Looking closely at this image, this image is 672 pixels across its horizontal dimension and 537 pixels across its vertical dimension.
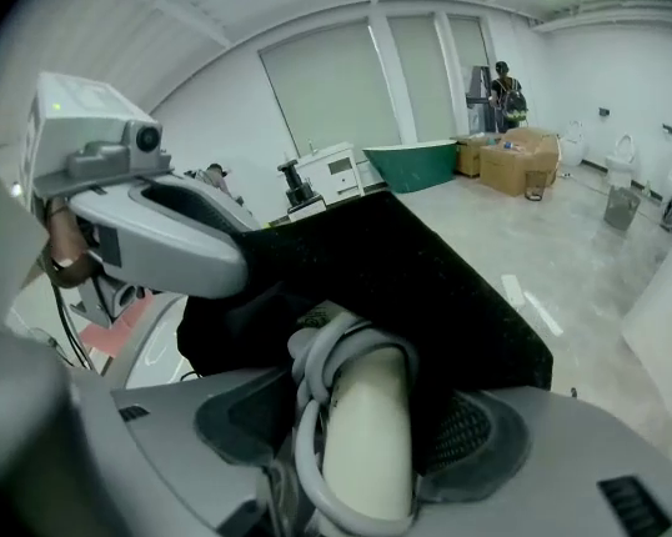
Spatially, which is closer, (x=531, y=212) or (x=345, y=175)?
(x=531, y=212)

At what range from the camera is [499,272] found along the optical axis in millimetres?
944

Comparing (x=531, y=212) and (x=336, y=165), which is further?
(x=336, y=165)

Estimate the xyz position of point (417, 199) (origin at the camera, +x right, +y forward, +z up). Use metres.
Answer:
(0.968, 2.071, 0.842)

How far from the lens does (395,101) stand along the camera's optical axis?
6.877 ft

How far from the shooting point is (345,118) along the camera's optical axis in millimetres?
2356

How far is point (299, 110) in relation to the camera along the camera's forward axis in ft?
7.52

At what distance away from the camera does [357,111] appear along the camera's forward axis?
90.34 inches

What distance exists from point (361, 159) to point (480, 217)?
6.638 ft

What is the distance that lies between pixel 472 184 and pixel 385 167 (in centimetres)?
114.5

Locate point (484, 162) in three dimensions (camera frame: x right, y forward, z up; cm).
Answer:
(172.0, 168.1, 127.6)

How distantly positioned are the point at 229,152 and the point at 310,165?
1437 millimetres

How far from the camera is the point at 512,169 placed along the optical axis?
51.62 inches

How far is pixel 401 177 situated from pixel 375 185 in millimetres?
646

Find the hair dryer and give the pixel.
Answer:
[369,413]

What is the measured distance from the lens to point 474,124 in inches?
91.80

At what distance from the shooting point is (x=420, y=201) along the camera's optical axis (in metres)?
2.01

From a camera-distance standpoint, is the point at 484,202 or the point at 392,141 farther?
the point at 392,141
